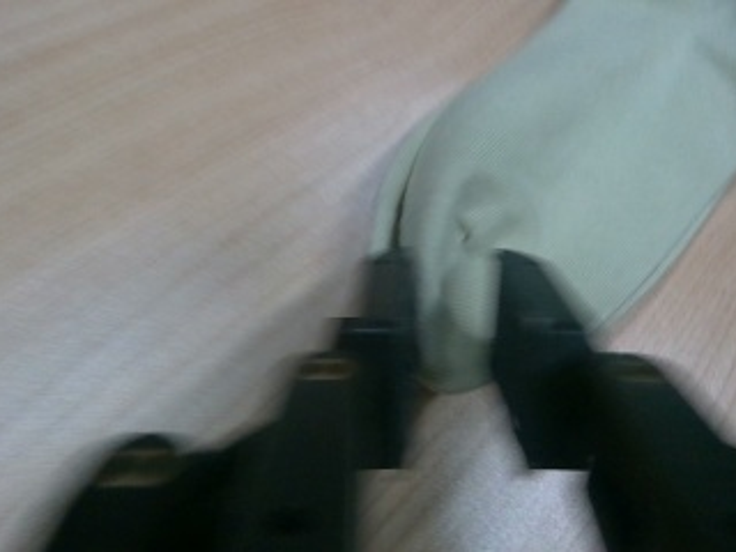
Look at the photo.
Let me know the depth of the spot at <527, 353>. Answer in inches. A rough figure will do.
About 3 in
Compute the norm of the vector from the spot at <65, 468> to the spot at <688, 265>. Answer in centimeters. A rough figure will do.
About 16 cm
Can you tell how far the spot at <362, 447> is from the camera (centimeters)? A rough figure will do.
About 6 cm
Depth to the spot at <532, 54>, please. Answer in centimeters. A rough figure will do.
About 15 cm
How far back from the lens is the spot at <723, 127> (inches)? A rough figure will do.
About 6 in
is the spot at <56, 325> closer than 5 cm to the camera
No
